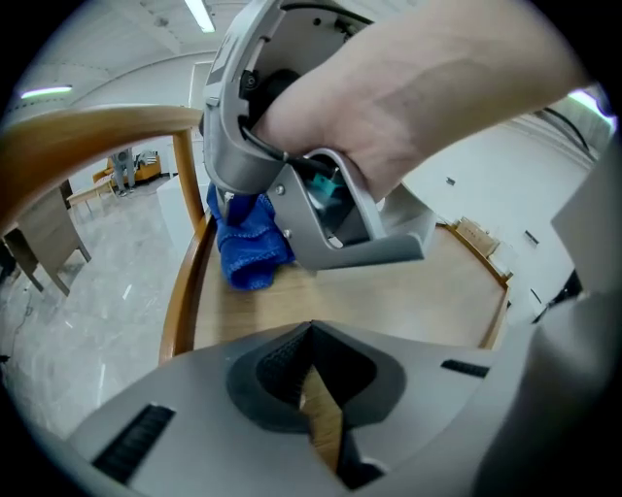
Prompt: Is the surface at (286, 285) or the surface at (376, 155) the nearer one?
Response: surface at (376, 155)

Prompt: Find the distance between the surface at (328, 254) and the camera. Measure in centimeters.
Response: 7.8

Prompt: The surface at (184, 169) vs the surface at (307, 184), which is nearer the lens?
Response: surface at (307, 184)

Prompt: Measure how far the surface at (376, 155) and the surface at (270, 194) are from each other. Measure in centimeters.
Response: 6.7

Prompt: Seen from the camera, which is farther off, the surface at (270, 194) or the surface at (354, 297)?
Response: surface at (354, 297)

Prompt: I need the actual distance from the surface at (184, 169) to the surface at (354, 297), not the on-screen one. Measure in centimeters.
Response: 22.1

